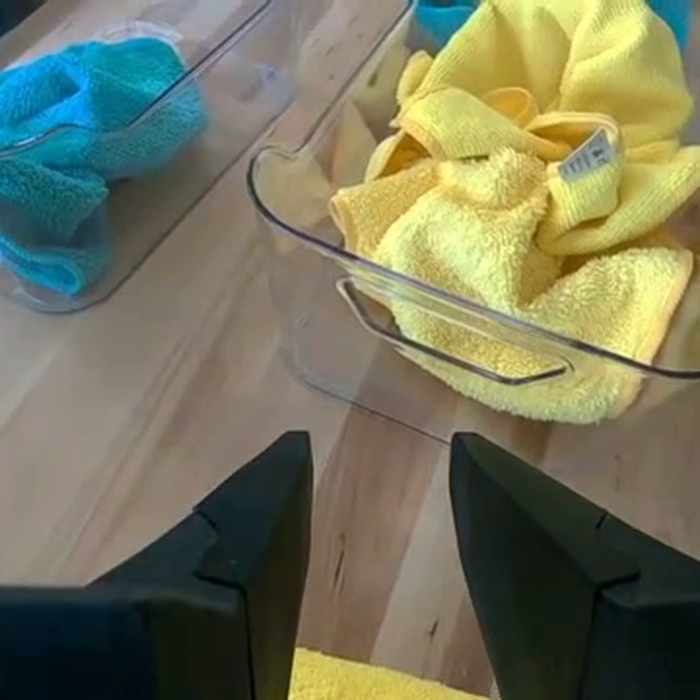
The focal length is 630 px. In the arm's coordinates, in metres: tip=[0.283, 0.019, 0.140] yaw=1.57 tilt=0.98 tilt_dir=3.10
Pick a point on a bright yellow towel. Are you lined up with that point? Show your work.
Bright yellow towel: at (329, 671)
Where the gripper would land, going straight down: (338, 645)
Error right in the image ≈ -0.005 m
Error up in the image ≈ -0.015 m
Image right, in the arm's axes = (cos(yaw), sin(yaw)) = (cos(1.57), sin(1.57)) = (0.001, 1.000)
Image up, in the arm's axes = (-sin(yaw), cos(yaw)) = (-1.000, 0.001)
Move = error right * image right + error up * image up = -0.005 * (0.001, 1.000) + (-0.015) * (-1.000, 0.001) = (0.015, -0.005) m
Goal = tip + move = (0.283, 0.019) + (0.015, -0.005) = (0.298, 0.014) m
Distance to move = sqrt(0.015^2 + (-0.005)^2) = 0.016 m
Lined up (within 0.02 m)? 0.016 < 0.02, so yes
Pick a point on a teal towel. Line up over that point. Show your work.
Teal towel: at (61, 104)
Where the gripper would land, going straight down: (338, 645)
Error right in the image ≈ -0.128 m
Error up in the image ≈ 0.206 m
Image right, in the arm's axes = (cos(yaw), sin(yaw)) = (cos(1.57), sin(1.57)) = (0.001, 1.000)
Image up, in the arm's axes = (-sin(yaw), cos(yaw)) = (-1.000, 0.001)
Move = error right * image right + error up * image up = -0.128 * (0.001, 1.000) + 0.206 * (-1.000, 0.001) = (-0.206, -0.128) m
Goal = tip + move = (0.283, 0.019) + (-0.206, -0.128) = (0.077, -0.109) m
Distance to move = sqrt((-0.206)^2 + (-0.128)^2) = 0.243 m
Already lined up (within 0.02 m)? 0.243 >= 0.02, so no
